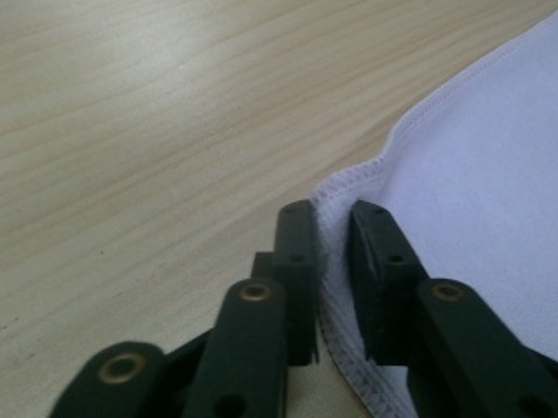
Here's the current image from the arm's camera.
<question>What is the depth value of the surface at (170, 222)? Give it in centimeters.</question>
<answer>12.1 cm</answer>
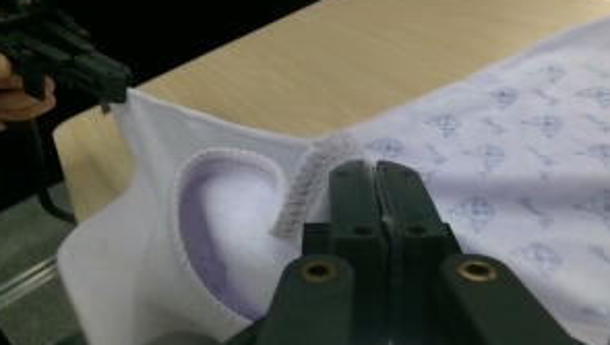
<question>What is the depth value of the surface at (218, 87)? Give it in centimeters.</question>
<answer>55.7 cm</answer>
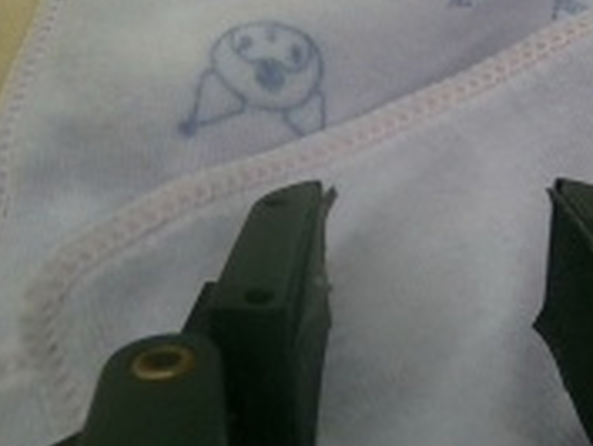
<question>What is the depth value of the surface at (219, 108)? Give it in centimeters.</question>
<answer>13.5 cm</answer>
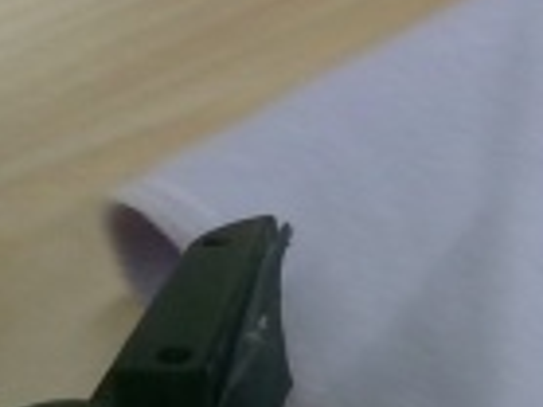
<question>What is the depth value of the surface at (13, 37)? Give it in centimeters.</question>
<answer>19.3 cm</answer>
